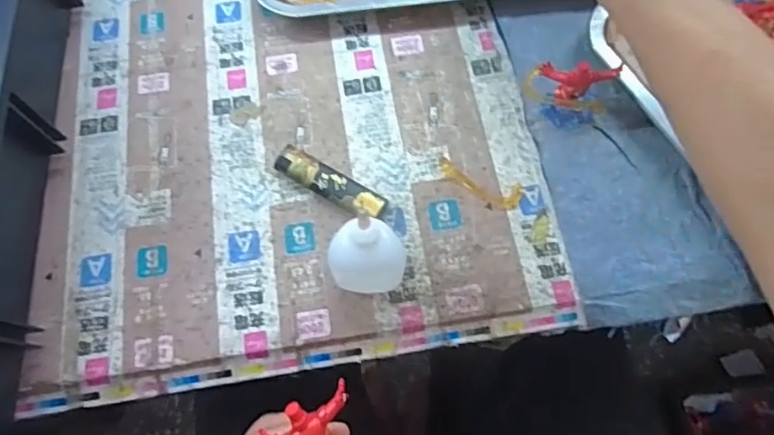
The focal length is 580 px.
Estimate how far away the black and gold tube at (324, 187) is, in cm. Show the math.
Edge pixels: (278, 156), (386, 216)
Actual size ≈ 8.3 cm
Apparent size = √((386 - 278)² + (216 - 156)²) = 124 px
Distance = focal length × actual size / apparent size = 580 × 8.3 / 124 = 38.8 cm
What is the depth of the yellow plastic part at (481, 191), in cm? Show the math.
Edge pixels: (439, 167), (521, 198)
Actual size ≈ 5.9 cm
Apparent size = √((521 - 439)² + (198 - 167)²) = 88 px
Distance = focal length × actual size / apparent size = 580 × 5.9 / 88 = 38.9 cm
